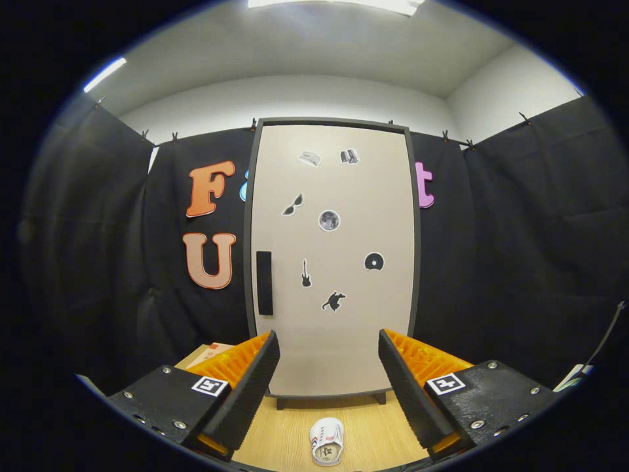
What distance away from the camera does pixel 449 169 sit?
106.7 centimetres

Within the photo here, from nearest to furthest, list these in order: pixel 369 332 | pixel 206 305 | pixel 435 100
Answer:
pixel 369 332 < pixel 206 305 < pixel 435 100

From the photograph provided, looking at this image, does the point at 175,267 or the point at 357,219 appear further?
the point at 175,267

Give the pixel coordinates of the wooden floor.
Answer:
[286,432]

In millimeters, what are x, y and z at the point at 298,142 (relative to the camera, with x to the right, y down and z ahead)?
(-40, -245, 450)

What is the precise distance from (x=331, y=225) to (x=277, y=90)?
1.396m

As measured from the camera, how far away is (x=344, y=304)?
425mm

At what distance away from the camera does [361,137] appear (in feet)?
1.475

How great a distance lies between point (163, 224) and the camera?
1006 millimetres

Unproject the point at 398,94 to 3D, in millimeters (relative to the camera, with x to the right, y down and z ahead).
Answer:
(613, -1275, 1213)

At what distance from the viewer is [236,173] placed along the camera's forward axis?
1.020 meters

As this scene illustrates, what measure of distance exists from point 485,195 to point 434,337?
39.74 inches

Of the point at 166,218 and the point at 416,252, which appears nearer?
the point at 416,252

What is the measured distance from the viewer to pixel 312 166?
1.461 ft

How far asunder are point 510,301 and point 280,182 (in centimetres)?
120.9

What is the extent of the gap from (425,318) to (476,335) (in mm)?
378

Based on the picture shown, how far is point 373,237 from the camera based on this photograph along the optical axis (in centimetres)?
43.5

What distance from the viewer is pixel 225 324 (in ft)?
3.183
